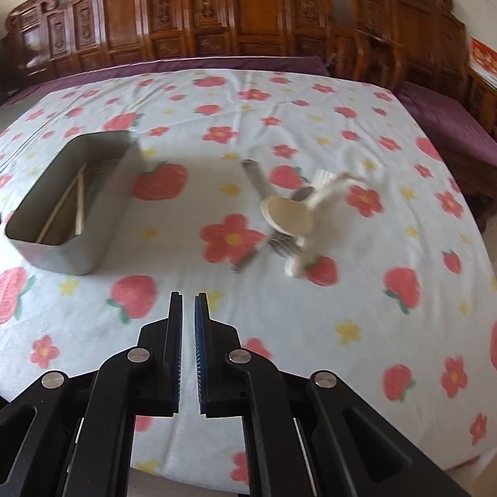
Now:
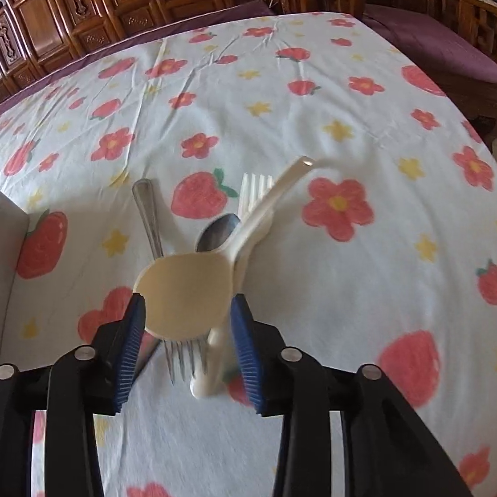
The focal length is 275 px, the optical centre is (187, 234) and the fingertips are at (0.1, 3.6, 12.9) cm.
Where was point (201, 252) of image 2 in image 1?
[293, 200]
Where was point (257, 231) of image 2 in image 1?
[324, 199]
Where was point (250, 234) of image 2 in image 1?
[321, 199]
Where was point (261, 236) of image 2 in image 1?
[324, 203]
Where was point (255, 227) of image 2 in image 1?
[323, 196]
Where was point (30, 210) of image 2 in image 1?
[144, 158]
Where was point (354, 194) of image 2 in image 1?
[373, 197]
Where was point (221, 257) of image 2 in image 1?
[304, 205]
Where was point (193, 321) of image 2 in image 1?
[294, 229]
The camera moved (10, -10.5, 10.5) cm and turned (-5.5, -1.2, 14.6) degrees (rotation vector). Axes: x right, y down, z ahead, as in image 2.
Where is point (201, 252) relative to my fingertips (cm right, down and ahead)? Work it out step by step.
Match in image 1: (293, 200)
Lens distortion: small
Without the rotation = (293, 200) rotated by (5.5, 1.2, -14.6) degrees = (286, 145)
Shift in y = 145 - 252 = -107 px
Pixels from centre = 145 - 234 = -89 px
Depth = (focal length * move down - pixels from centre * move ahead) / shift = (275 * (-10.5) - (-89) * 10.5) / (-107) = (-2887.5 - (-934.5)) / (-107) = -1953 / (-107) = 18.3 cm
Right of the camera = (x - centre x) * depth / focal length = (201 - 187) * 18.3 / 275 = 0.9 cm
Down from the camera = (y - centre y) * depth / focal length = (252 - 234) * 18.3 / 275 = 1.2 cm
Offset = (right, down, depth) - fingertips = (0.9, 1.2, 18.3) - (0.1, 3.6, 12.9) = (0.8, -2.4, 5.4) cm
Between the fingers? no
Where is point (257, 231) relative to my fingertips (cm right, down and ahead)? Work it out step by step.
Match in image 1: (324, 199)
Lens distortion: too large to triangulate
Depth ~ 17.7 cm
Right of the camera = (x - centre x) * depth / focal length = (257 - 187) * 17.7 / 275 = 4.5 cm
Down from the camera = (y - centre y) * depth / focal length = (231 - 234) * 17.7 / 275 = -0.2 cm
Offset = (right, down, depth) - fingertips = (4.5, -0.2, 17.7) - (0.1, 3.6, 12.9) = (4.4, -3.8, 4.8) cm
Between the fingers? no
